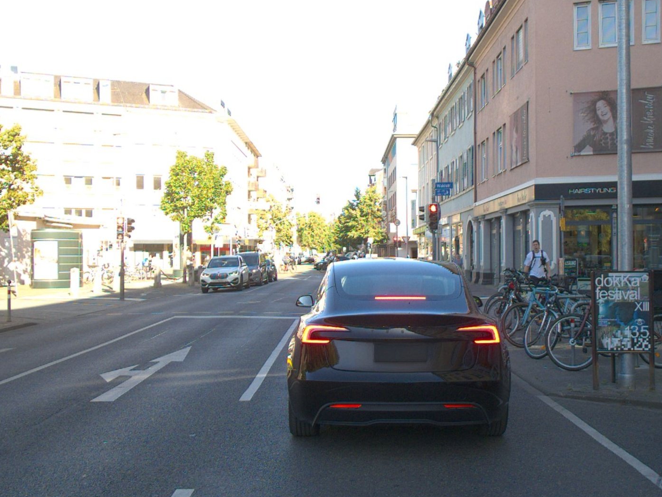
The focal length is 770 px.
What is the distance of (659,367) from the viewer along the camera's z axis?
9697 mm

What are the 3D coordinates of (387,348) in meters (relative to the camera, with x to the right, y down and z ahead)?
(0.42, 0.71, 5.72)

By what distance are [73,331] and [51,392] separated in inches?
331

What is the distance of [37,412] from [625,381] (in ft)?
20.4

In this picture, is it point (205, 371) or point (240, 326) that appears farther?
point (240, 326)

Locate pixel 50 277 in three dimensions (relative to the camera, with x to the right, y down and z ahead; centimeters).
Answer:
(-1315, 130, 3682)

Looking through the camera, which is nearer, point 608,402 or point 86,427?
point 86,427

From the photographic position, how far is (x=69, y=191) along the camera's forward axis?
80349mm

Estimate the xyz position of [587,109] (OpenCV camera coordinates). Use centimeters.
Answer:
(896, -463, 2646)

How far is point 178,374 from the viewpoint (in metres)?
9.88

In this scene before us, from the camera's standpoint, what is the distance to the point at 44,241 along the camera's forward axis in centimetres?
3685

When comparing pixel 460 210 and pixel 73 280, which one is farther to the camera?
pixel 460 210

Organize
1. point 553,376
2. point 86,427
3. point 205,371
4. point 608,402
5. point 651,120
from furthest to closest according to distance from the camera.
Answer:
point 651,120
point 205,371
point 553,376
point 608,402
point 86,427

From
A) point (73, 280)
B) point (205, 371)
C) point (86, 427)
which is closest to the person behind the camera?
point (86, 427)

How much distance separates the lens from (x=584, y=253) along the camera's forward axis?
30527mm

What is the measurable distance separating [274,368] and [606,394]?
441 cm

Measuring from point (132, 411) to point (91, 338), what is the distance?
7929 millimetres

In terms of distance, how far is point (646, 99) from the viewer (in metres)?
25.7

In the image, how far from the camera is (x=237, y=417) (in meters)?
7.35

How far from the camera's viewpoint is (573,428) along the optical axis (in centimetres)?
673

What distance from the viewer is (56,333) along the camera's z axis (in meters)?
16.6

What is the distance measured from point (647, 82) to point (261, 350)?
19231 millimetres

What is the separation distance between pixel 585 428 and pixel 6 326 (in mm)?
15023
